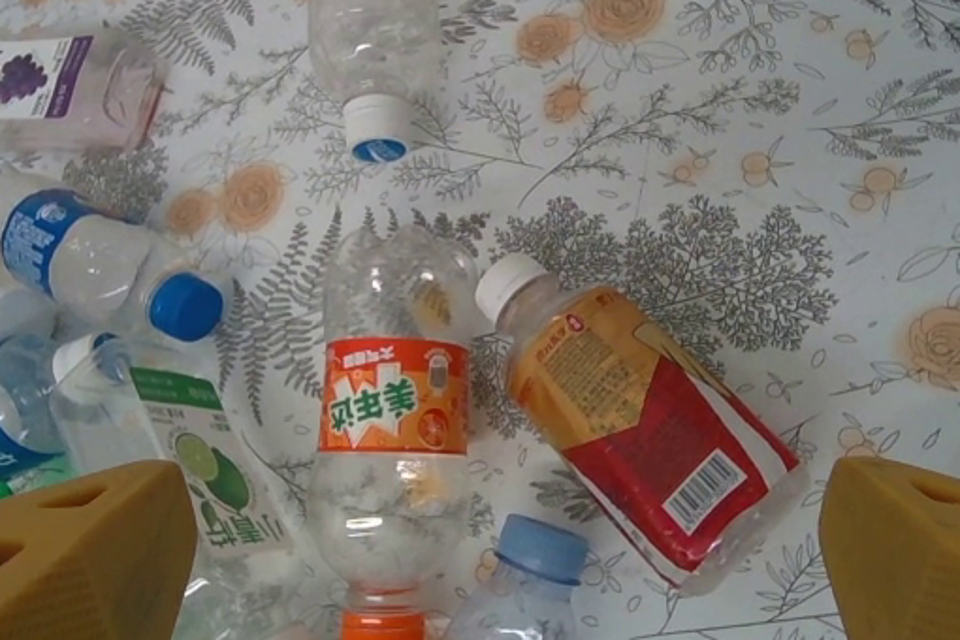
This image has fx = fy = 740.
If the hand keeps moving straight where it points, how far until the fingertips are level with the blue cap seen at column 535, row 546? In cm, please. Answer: 11.1 centimeters
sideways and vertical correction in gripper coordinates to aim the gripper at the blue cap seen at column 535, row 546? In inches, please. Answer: right by 0.4 inches; down by 5.5 inches
